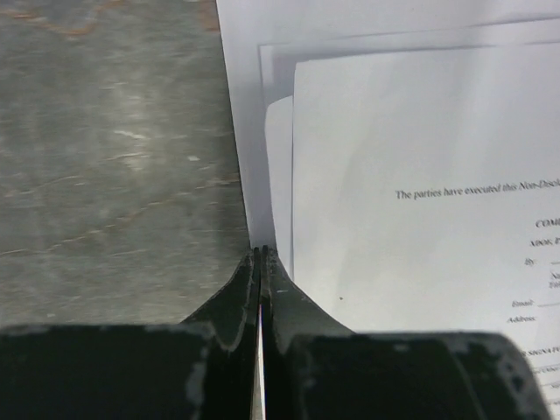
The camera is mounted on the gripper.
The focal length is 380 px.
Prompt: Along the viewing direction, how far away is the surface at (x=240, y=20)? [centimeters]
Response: 11.5 cm

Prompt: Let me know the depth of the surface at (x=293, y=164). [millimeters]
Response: 137 mm

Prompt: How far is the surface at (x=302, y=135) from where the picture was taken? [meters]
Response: 0.133 m

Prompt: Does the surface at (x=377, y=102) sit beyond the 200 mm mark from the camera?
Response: No

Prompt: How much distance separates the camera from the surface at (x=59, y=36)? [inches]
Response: 4.4 in

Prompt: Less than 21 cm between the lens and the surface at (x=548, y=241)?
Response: Yes

